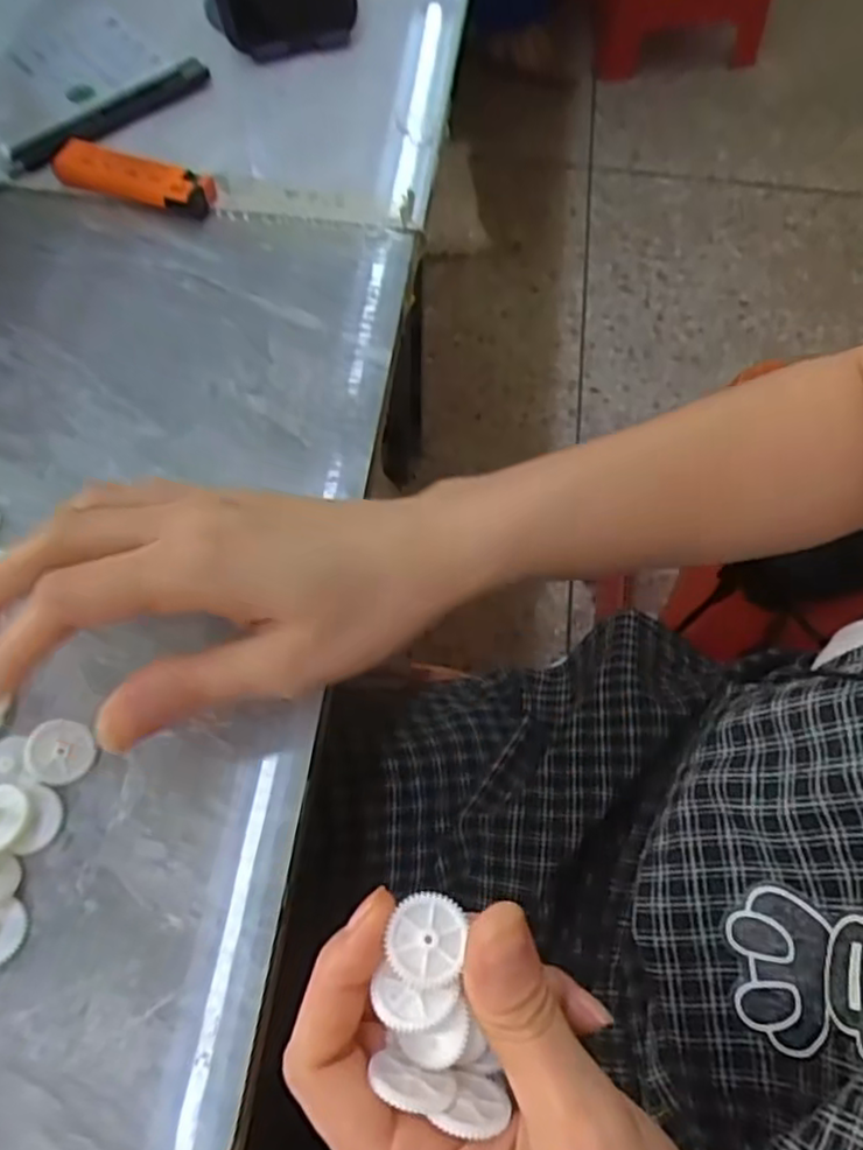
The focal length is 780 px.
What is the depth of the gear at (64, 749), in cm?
26.5
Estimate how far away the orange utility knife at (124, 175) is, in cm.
39.9
